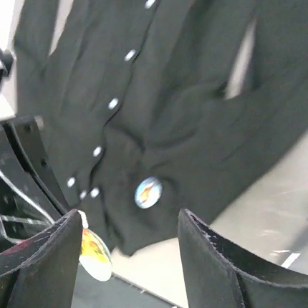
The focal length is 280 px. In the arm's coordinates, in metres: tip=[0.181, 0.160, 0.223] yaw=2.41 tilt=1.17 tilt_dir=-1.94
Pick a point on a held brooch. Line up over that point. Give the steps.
Held brooch: pixel (95, 256)
Where the gripper would land: (253, 216)
Error right in the picture: about -0.060 m
Error up in the picture: about -0.032 m
Picture right, in the arm's axes = (cos(yaw), sin(yaw)) = (cos(2.41), sin(2.41)) = (-0.744, 0.668)
Picture up, in the arm's axes = (-sin(yaw), cos(yaw)) = (-0.668, -0.744)
Move = error right * picture right + error up * picture up = -0.060 * (-0.744, 0.668) + (-0.032) * (-0.668, -0.744) = (0.066, -0.016) m
New position = tip + move = (0.181, 0.160) + (0.066, -0.016) = (0.247, 0.144) m
Distance to move = sqrt(0.066^2 + (-0.016)^2) = 0.068 m
Lined up to begin with (within 0.02 m)? 0.068 >= 0.02, so no
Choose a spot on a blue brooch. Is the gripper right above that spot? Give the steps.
Blue brooch: pixel (148, 192)
Where the gripper would land: (253, 216)
Error right in the picture: about -0.141 m
Error up in the picture: about 0.034 m
Picture right, in the arm's axes = (cos(yaw), sin(yaw)) = (cos(2.41), sin(2.41)) = (-0.744, 0.668)
Picture up, in the arm's axes = (-sin(yaw), cos(yaw)) = (-0.668, -0.744)
Move = error right * picture right + error up * picture up = -0.141 * (-0.744, 0.668) + 0.034 * (-0.668, -0.744) = (0.082, -0.119) m
New position = tip + move = (0.181, 0.160) + (0.082, -0.119) = (0.263, 0.041) m
Distance to move = sqrt(0.082^2 + (-0.119)^2) = 0.145 m
Lined up (within 0.02 m)? 0.145 >= 0.02, so no
